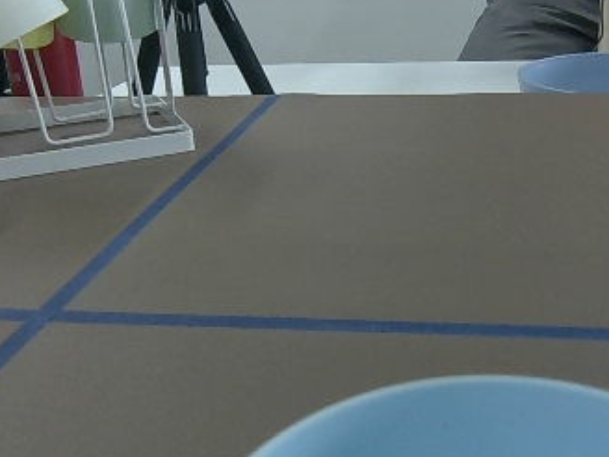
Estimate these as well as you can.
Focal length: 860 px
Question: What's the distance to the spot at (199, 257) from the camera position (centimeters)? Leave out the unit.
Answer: 41.7

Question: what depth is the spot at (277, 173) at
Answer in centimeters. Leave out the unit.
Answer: 53.2

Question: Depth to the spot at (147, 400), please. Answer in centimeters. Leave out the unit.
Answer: 30.4

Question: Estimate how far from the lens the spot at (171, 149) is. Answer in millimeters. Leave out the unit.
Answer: 582

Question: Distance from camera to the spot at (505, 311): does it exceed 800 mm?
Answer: no

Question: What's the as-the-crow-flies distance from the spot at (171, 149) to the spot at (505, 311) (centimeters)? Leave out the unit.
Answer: 30.5

